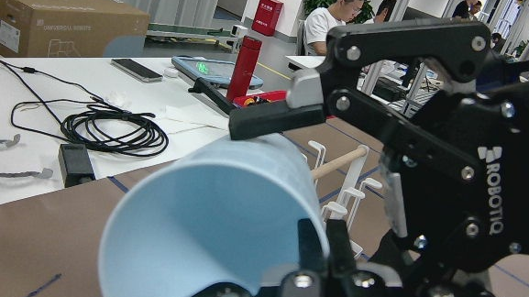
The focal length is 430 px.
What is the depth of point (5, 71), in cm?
107.2
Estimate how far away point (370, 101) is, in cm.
16.5
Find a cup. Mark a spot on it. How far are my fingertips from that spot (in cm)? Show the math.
Where the fingertips would meet: at (328, 244), depth ≈ 16.0 cm
Cup: at (211, 219), depth ≈ 20.0 cm
Forward = object depth - fingertip depth = 20.0 - 16.0 = 4.0 cm
Right of the fingertips ≈ -5.2 cm
Down from the fingertips ≈ 0.2 cm
Distance = sqrt(forward^2 + right^2 + down^2) = sqrt(4.0^2 + (-5.2)^2 + 0.2^2) = 6.6 cm
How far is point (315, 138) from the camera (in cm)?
114.2
